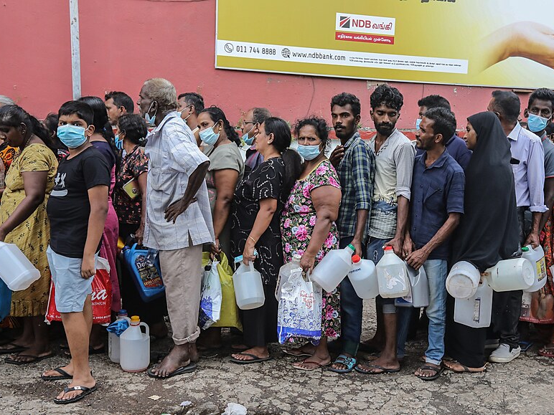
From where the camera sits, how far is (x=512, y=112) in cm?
431

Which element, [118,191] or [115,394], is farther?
[118,191]

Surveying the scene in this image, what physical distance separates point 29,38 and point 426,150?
5.32 meters

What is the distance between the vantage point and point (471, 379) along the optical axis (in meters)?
3.92

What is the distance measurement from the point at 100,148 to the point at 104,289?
1.03 metres

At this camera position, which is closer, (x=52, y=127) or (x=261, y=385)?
(x=261, y=385)

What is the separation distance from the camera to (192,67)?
744 centimetres

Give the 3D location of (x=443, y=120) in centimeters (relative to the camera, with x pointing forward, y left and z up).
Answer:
(383, -114, 60)

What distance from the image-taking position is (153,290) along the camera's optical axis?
4.23 m

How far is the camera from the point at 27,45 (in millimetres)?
6970

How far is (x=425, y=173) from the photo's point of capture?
392 centimetres

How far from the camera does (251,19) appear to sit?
7.41 meters

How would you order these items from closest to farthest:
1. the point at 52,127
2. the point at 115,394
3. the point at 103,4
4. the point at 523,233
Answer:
the point at 115,394 → the point at 523,233 → the point at 52,127 → the point at 103,4

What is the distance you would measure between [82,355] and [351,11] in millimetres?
5952

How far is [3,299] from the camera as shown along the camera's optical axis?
164 inches

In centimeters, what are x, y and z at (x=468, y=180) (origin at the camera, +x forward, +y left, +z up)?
(386, -133, 19)

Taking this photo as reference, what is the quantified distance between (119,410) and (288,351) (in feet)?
4.48

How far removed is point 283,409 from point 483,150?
2.17 m

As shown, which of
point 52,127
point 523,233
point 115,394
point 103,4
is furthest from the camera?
point 103,4

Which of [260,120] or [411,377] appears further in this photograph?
[260,120]

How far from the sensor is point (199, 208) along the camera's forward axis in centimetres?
389

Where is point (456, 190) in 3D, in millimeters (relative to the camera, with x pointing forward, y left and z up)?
(3791, -1220, 117)

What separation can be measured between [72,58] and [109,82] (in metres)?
0.50
